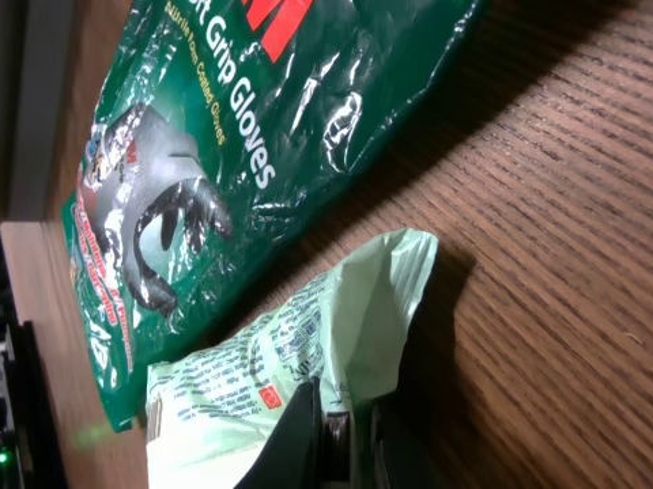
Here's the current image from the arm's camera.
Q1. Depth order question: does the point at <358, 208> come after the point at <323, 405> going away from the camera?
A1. yes

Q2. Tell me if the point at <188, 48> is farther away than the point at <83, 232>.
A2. no

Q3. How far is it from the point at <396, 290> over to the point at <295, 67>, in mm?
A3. approx. 60 millimeters

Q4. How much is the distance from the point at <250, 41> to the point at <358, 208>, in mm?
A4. approx. 57 millimeters

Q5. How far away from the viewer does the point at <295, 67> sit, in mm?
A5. approx. 110 millimeters

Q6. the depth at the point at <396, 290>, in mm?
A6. approx. 94 millimeters

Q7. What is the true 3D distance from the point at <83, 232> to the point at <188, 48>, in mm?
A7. approx. 123 millimeters

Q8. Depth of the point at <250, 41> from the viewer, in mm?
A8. approx. 123 millimeters

